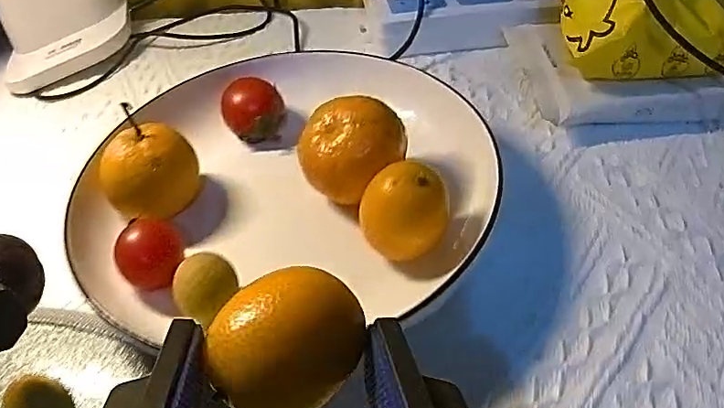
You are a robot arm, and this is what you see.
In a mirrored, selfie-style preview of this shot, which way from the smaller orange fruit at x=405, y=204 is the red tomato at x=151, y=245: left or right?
Right.
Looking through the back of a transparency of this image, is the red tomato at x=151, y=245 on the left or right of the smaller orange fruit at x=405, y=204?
Right.
